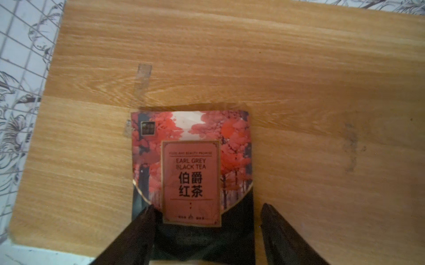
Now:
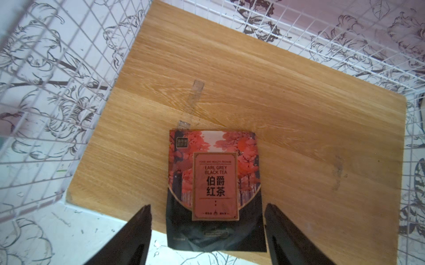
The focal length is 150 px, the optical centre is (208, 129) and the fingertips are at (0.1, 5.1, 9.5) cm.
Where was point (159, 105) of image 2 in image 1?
[99, 107]
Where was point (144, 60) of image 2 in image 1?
[73, 54]
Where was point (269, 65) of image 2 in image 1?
[235, 22]
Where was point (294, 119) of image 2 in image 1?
[279, 87]
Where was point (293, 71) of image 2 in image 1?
[269, 21]
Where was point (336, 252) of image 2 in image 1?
[361, 255]
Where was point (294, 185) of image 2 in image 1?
[290, 175]
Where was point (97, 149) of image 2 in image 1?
[34, 175]
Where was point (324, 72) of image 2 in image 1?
[314, 12]
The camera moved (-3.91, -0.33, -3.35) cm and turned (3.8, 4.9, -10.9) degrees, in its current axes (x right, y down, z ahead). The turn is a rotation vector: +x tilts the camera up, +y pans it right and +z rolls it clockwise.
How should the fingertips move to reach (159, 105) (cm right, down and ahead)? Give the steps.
Match in image 1: (99, 107)
Lens distortion: small
Corrected for the turn = (99, 107) rotated by (-3.8, -4.9, 10.9) degrees = (85, 93)
Shift in x = 85 − 159 = -74 px
Pixels from centre = 85 − 208 = -123 px
Depth = (focal length × move right − pixels from centre × move ahead) ÷ shift = (150 × (-3.91) − (-123) × (-3.35)) ÷ (-74) = (-586.5 − 412.05) ÷ (-74) = -998.55 ÷ (-74) = 13.5 cm
Right of the camera ≈ -4.5 cm
Down from the camera ≈ -2.0 cm
From the fingertips = (right, down, depth) − fingertips = (-4.5, -2.0, 13.5) − (0.1, 5.1, 9.5) = (-4.6, -7.1, 4.0) cm
Would the fingertips close on that exact spot? no
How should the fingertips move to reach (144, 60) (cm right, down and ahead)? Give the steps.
Match in image 1: (73, 54)
Lens distortion: small
Corrected for the turn = (73, 54) rotated by (-3.8, -4.9, 10.9) degrees = (71, 35)
Shift in x = 71 − 144 = -73 px
Pixels from centre = 71 − 208 = -137 px
Depth = (focal length × move right − pixels from centre × move ahead) ÷ shift = (150 × (-3.91) − (-137) × (-3.35)) ÷ (-73) = (-586.5 − 458.95) ÷ (-73) = -1045.45 ÷ (-73) = 14.3 cm
Right of the camera ≈ -6.1 cm
Down from the camera ≈ -6.2 cm
From the fingertips = (right, down, depth) − fingertips = (-6.1, -6.2, 14.3) − (0.1, 5.1, 9.5) = (-6.2, -11.3, 4.8) cm
Would the fingertips close on that exact spot? no
